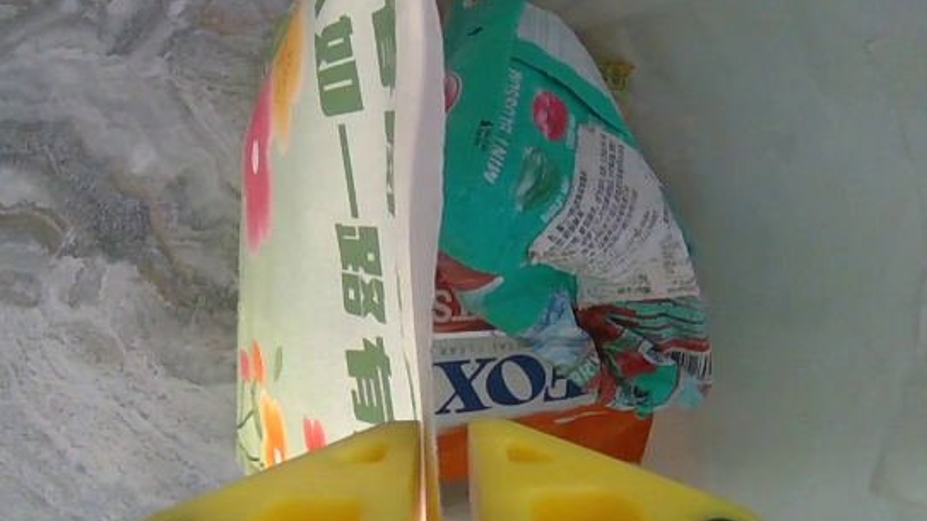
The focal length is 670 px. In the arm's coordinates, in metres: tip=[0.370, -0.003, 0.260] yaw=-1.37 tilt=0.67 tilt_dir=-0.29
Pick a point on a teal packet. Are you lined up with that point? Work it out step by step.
Teal packet: at (536, 176)
Where the gripper would land if it went straight down: (262, 339)
Gap right in the image ≈ 0.041 m
Gap up in the image ≈ 0.049 m
Image right, in the arm's axes = (cos(yaw), sin(yaw)) = (cos(-1.37), sin(-1.37)) = (0.199, -0.980)
Image up, in the arm's axes = (-sin(yaw), cos(yaw)) = (0.980, 0.199)
Move = gap right × image right + gap up × image up = 0.041 × (0.199, -0.980) + 0.049 × (0.980, 0.199) = (0.056, -0.030) m
New position = tip + move = (0.370, -0.003) + (0.056, -0.030) = (0.426, -0.033) m
Distance to move = √(0.056² + (-0.030)²) = 0.064 m
Lined up (within 0.02 m)? 0.064 ≥ 0.02, so no
